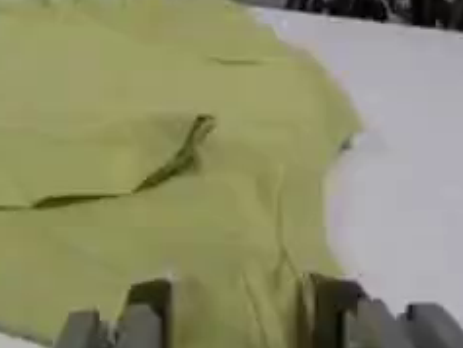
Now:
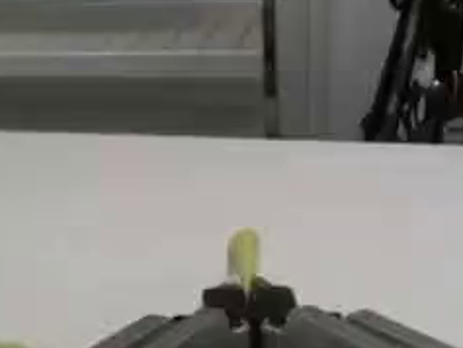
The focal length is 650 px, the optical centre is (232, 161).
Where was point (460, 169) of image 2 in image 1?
[318, 31]
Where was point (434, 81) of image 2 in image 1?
out of view
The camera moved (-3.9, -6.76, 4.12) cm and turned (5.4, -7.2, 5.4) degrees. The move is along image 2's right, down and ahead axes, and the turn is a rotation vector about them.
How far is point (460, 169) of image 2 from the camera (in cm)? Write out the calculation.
In image 1: (318, 31)
Lens distortion: small
Without the rotation = (318, 31) rotated by (-5.4, 7.2, -5.4) degrees = (391, 80)
Shift in y = 80 - 169 = -89 px
Pixels from centre = 80 - 161 = -81 px
Depth = (focal length * move down - pixels from centre * move ahead) / shift = (650 * (-6.76) - (-81) * 4.12) / (-89) = (-4394 - (-333.72)) / (-89) = -4060.28 / (-89) = 45.6 cm
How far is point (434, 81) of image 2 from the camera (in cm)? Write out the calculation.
In image 1: out of view, so can't triangulate
Depth: about 96.4 cm
